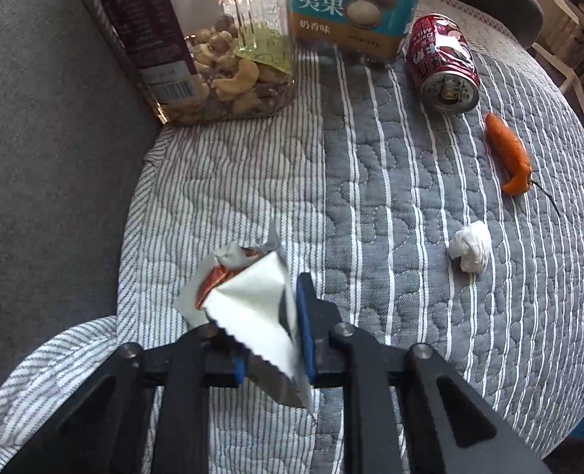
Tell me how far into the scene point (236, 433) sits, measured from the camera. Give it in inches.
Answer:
4.7 inches
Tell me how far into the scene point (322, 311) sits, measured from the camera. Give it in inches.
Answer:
3.7 inches
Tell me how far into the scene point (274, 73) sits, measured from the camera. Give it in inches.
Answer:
5.3 inches
